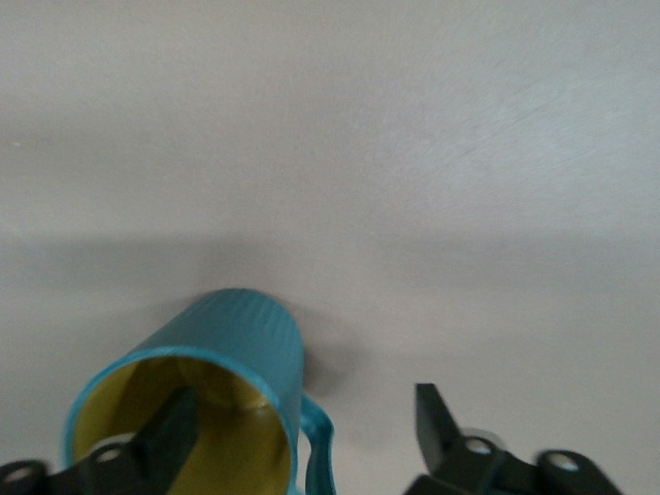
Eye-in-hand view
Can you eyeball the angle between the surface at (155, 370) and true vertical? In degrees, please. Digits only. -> 0
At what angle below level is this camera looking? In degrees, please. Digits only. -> 83
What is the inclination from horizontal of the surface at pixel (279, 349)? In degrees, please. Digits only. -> 89
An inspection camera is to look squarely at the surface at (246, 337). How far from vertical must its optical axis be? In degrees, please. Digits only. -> 90
